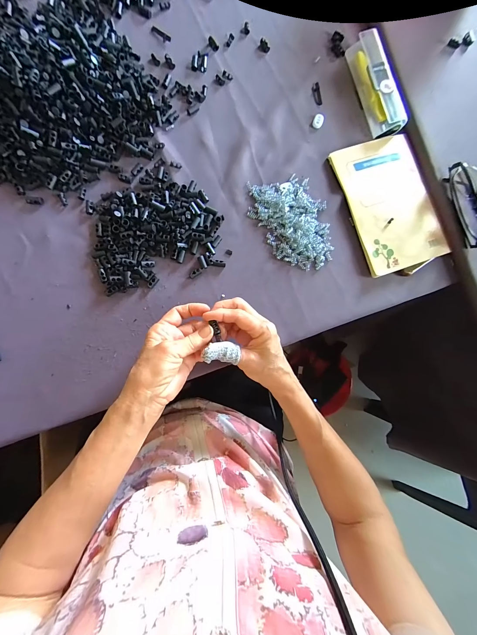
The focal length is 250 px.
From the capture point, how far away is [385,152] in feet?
1.316

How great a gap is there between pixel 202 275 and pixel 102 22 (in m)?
0.406

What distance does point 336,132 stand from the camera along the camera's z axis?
0.406m

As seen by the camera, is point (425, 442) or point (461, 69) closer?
point (461, 69)

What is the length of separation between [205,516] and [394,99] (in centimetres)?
62.5

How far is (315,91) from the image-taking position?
0.407 metres

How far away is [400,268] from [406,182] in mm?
141

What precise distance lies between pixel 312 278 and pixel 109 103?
37.4cm

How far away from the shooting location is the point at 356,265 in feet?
1.274

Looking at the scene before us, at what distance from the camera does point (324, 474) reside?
0.318 metres

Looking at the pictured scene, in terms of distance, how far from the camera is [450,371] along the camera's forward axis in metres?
0.469

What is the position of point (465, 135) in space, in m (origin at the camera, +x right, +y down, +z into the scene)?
(0.375, -0.302, 0.413)

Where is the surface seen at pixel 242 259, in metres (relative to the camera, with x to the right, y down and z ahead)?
(0.005, -0.085, 0.366)

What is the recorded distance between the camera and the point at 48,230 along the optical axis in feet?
1.118

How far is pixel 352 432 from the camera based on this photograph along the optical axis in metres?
1.024

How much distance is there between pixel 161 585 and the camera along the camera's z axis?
0.578ft

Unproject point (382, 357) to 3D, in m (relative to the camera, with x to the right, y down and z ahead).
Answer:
(0.386, 0.107, 0.670)

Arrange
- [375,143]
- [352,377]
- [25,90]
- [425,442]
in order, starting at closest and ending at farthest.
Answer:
1. [25,90]
2. [375,143]
3. [425,442]
4. [352,377]

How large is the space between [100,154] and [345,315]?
420 mm

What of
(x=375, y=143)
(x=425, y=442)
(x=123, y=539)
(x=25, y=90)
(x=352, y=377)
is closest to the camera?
(x=123, y=539)

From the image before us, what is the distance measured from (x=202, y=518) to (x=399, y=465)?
896mm

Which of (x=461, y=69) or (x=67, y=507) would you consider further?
(x=461, y=69)

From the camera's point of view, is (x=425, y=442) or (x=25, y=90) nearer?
(x=25, y=90)
